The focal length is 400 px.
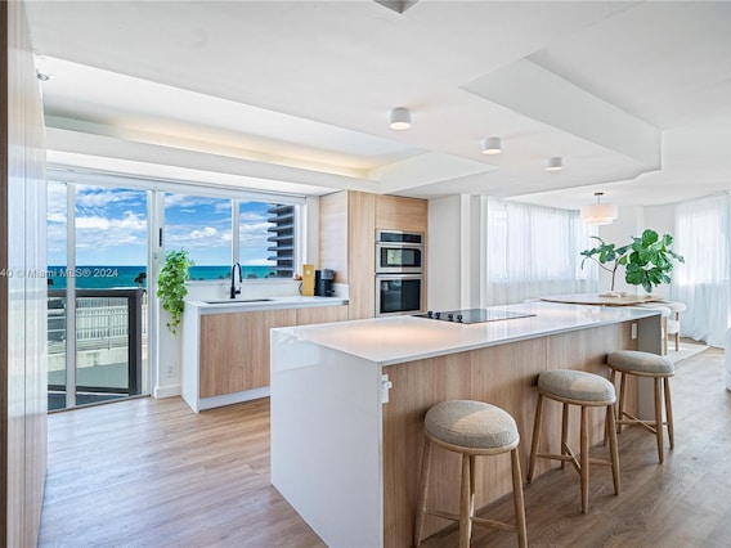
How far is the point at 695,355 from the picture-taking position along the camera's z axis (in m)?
5.63

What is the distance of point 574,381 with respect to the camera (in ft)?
7.39

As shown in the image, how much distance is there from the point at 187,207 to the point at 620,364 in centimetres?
410

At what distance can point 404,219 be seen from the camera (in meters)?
4.96

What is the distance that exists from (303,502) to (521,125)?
249 cm

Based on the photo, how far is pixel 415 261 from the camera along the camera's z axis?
511 centimetres

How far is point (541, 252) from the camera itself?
7013 mm

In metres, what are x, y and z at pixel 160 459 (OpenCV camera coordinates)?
(-1.38, 1.25, 2.70)

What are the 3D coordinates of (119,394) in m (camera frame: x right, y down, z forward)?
(-2.40, 1.17, 3.92)

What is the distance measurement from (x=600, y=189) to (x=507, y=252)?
1.54 meters

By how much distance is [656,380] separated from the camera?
108 inches

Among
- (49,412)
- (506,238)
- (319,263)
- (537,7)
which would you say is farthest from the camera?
(506,238)

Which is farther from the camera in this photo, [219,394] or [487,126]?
[219,394]

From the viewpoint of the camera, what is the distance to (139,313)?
401 cm

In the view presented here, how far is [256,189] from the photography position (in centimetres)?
450

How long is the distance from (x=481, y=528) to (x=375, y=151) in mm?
3285

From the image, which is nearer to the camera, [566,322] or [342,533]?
[342,533]

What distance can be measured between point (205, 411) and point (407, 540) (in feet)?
7.97

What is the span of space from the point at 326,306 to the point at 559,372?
8.38 ft

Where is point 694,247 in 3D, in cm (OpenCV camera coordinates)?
(535, -43, 656)

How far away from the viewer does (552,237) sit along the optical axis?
285 inches

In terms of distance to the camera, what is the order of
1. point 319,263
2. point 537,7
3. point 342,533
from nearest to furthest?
point 537,7, point 342,533, point 319,263
